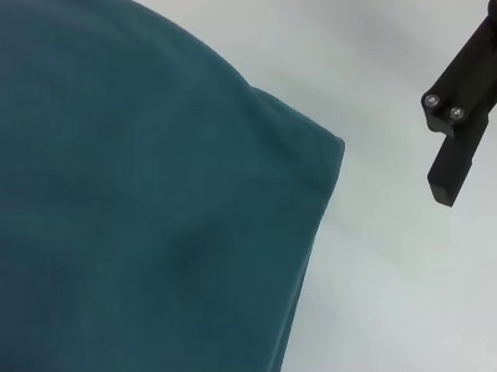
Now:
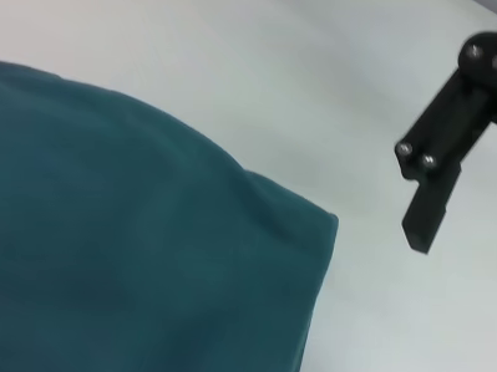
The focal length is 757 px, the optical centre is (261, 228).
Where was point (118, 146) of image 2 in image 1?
[122, 52]
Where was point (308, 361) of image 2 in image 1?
[308, 285]
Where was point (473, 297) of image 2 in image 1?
[476, 233]
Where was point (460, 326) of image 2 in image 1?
[461, 260]
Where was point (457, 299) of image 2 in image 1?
[460, 234]
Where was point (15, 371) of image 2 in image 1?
[13, 268]
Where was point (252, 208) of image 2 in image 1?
[258, 125]
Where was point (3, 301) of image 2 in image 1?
[0, 199]
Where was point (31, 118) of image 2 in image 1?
[32, 18]
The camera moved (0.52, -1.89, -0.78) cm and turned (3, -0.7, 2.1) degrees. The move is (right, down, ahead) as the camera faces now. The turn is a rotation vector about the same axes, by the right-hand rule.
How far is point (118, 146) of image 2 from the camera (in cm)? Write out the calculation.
Match in image 1: (122, 52)
Lens distortion: small
Corrected for the turn = (122, 52) rotated by (-3, 0.7, -2.1) degrees = (127, 99)
Disparity in y = 99 - 146 = -47 px
Pixels from centre = 99 - 228 = -129 px
Depth = (focal length * move down - pixels from centre * move ahead) / disparity = (757 * (-1.89) - (-129) * (-0.78)) / (-47) = (-1430.73 - 100.62) / (-47) = -1531.35 / (-47) = 32.6 cm
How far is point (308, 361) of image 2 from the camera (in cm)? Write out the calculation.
Match in image 1: (308, 285)
Lens distortion: small
Corrected for the turn = (308, 285) rotated by (-3, 0.7, -2.1) degrees = (320, 323)
Disparity in y = 323 - 361 = -38 px
Pixels from centre = 323 - 228 = 95 px
Depth = (focal length * move down - pixels from centre * move ahead) / disparity = (757 * (-1.89) - 95 * (-0.78)) / (-38) = (-1430.73 - (-74.1)) / (-38) = -1356.63 / (-38) = 35.7 cm
